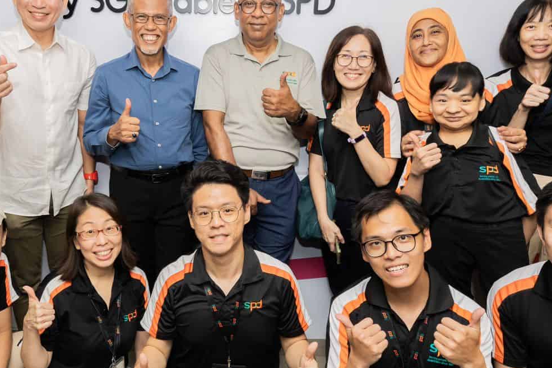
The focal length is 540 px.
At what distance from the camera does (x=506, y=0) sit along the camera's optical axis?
10.00 ft

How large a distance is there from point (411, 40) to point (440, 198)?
33.3 inches

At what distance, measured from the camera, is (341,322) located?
1899mm

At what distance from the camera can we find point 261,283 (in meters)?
2.11

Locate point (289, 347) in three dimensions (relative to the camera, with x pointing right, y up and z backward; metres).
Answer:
(0.04, -0.65, -2.18)

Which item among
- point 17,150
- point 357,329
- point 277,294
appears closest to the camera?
point 357,329

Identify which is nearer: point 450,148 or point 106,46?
point 450,148

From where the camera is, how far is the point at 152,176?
8.51 ft

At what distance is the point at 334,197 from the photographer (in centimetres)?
270

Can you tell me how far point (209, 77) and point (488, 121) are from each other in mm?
1342

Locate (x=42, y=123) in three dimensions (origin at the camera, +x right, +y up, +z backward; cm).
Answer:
(-115, 30, -255)

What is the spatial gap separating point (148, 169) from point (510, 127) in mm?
1687

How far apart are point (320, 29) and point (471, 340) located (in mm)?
1922

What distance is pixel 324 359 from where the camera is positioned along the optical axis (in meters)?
3.31

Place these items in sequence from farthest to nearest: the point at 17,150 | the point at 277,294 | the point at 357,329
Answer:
the point at 17,150, the point at 277,294, the point at 357,329

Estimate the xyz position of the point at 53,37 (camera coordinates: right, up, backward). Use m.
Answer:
(-1.10, 0.72, -2.56)

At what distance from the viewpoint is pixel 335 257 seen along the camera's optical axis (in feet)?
9.20

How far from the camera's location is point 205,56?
2.71 metres

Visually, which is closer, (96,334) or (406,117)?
(96,334)

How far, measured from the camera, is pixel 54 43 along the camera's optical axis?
2.56 metres

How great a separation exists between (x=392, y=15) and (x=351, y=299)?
5.69 ft

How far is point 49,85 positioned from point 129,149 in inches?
20.0

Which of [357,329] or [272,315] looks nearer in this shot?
[357,329]
